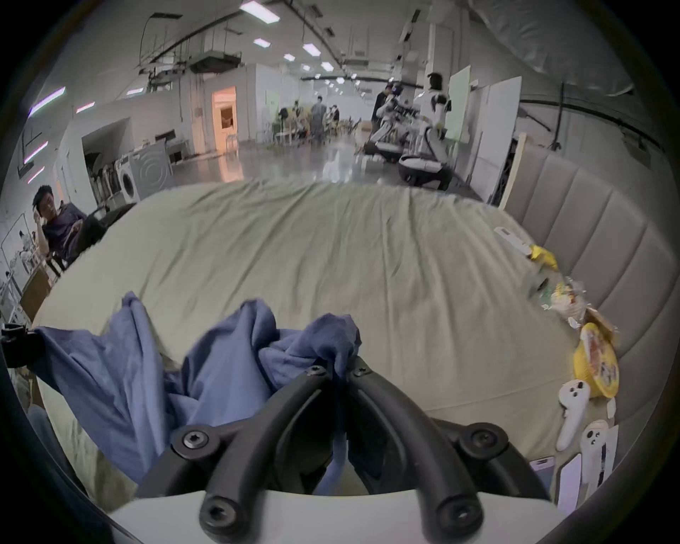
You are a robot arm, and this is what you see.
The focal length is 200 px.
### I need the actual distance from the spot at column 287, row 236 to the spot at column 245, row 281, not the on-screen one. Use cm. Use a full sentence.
The segment joining the spot at column 287, row 236 and the spot at column 245, row 281 has a length of 15.1 cm.

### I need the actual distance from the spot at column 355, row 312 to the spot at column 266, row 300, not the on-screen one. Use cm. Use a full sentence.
The segment joining the spot at column 355, row 312 and the spot at column 266, row 300 has a length of 14.0 cm.

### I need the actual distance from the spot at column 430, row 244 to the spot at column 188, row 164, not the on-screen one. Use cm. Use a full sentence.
The segment joining the spot at column 430, row 244 and the spot at column 188, row 164 has a length of 675.6 cm.

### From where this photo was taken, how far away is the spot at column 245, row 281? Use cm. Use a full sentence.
The distance from the camera to the spot at column 245, row 281 comes out to 32.7 cm.

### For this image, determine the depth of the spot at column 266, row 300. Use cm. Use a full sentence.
Seen from the camera, the spot at column 266, row 300 lies at a depth of 30.0 cm.

